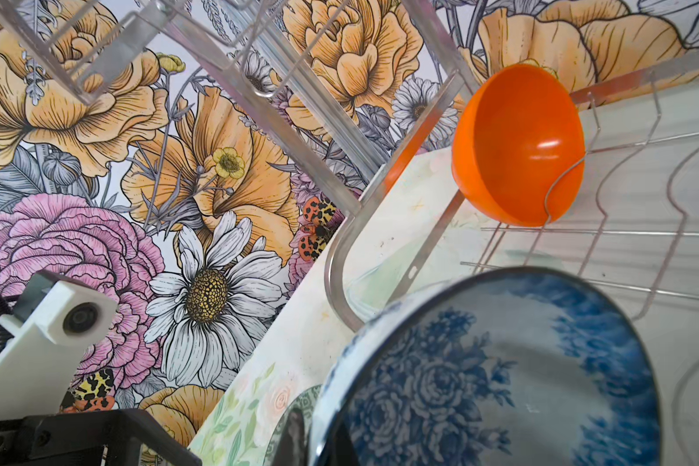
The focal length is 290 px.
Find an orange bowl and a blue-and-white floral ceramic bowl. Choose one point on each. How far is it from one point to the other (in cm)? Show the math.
Orange bowl: at (517, 146), depth ≈ 24.1 cm
Blue-and-white floral ceramic bowl: at (557, 436), depth ≈ 11.5 cm
Offset in the image plane ≈ 16.6 cm
Depth offset = 24.1 - 11.5 = 12.6 cm
Total distance = √(offset in the image plane² + depth offset²) = √(16.6² + 12.6²) = 20.8 cm
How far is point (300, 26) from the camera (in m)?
0.535
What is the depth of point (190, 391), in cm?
61.3
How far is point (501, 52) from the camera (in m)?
0.364
